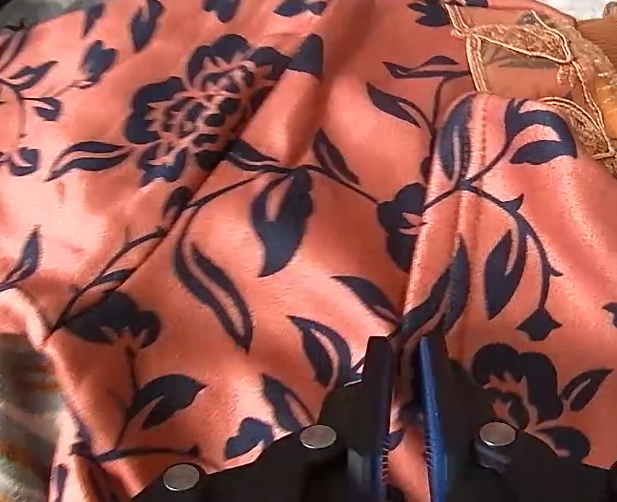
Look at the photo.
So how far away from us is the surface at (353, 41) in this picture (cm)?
Depth: 17.0 cm.
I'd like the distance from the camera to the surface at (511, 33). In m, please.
I'd say 0.167 m.
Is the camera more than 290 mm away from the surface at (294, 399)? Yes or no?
no
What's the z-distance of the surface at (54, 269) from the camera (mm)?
Estimated at 138 mm.
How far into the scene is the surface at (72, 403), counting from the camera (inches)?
The depth is 4.5 in.
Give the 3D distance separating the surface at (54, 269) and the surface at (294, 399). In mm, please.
About 91 mm, straight-line.
